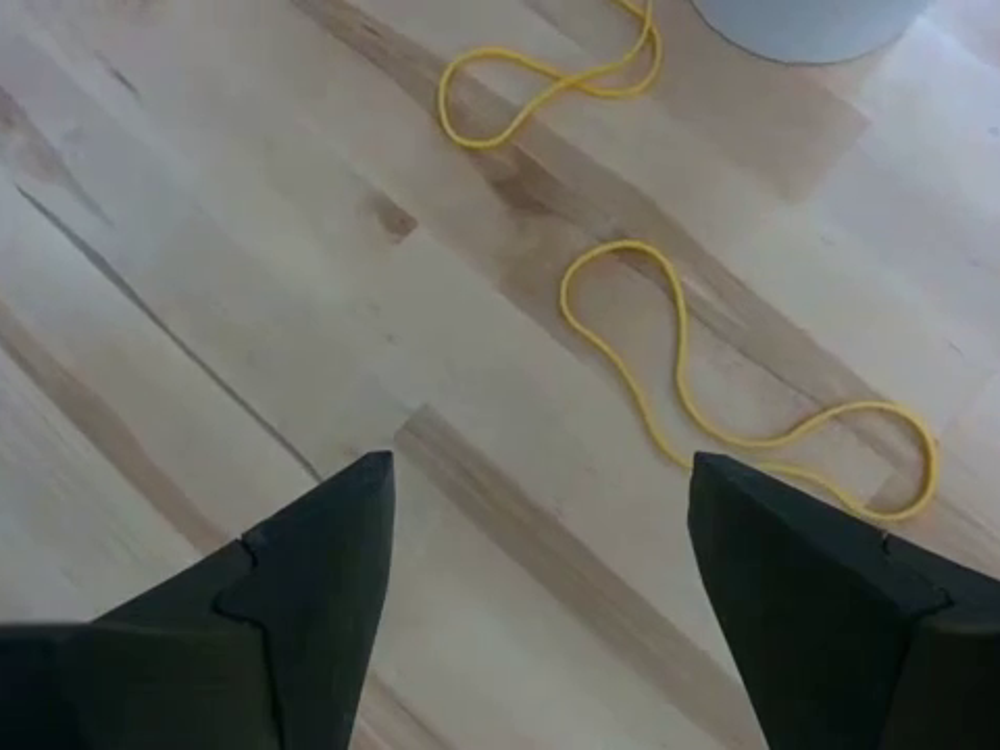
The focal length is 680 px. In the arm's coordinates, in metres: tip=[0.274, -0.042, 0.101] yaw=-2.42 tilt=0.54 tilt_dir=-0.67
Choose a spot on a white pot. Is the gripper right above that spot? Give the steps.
White pot: pixel (782, 40)
Where the gripper would land: (561, 490)
Error right in the picture ≈ 0.076 m
Error up in the picture ≈ 0.149 m
Picture right, in the arm's axes = (cos(yaw), sin(yaw)) = (cos(-2.42), sin(-2.42)) = (-0.751, -0.661)
Picture up, in the arm's axes = (-sin(yaw), cos(yaw)) = (0.661, -0.751)
Move = error right * picture right + error up * picture up = 0.076 * (-0.751, -0.661) + 0.149 * (0.661, -0.751) = (0.041, -0.162) m
Target = tip + move = (0.274, -0.042) + (0.041, -0.162) = (0.315, -0.204) m
Distance to move = sqrt(0.041^2 + (-0.162)^2) = 0.167 m
Lined up (within 0.02 m)? 0.167 >= 0.02, so no
